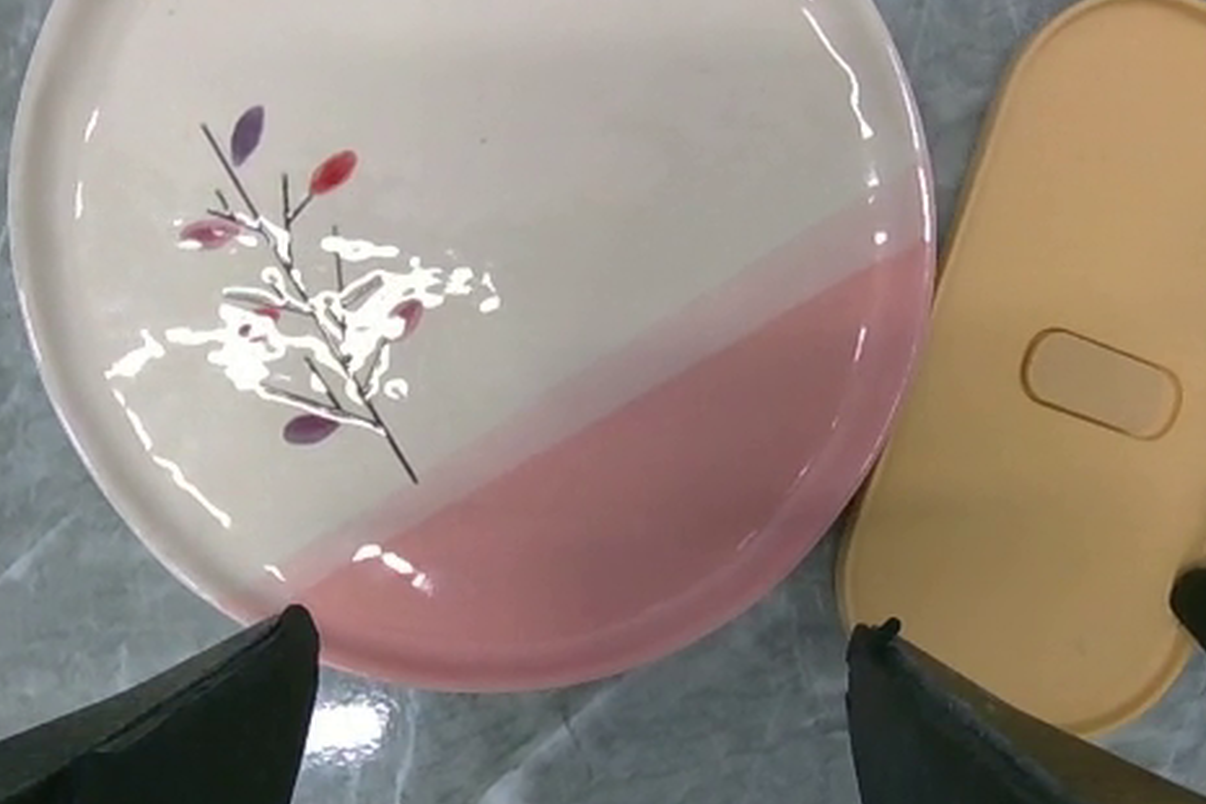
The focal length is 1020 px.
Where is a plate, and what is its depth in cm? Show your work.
Pixel: (475, 242)
Edge pixels: (22, 291), (929, 291)
Apparent span = 929 - 22 = 907 px
Real span ~ 21.1 cm
Distance from the camera = focal length * real span / apparent span = 1020 * 21.1 / 907 = 23.7 cm
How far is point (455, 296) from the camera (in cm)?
23.9
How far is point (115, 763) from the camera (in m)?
0.092
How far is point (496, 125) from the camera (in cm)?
23.5
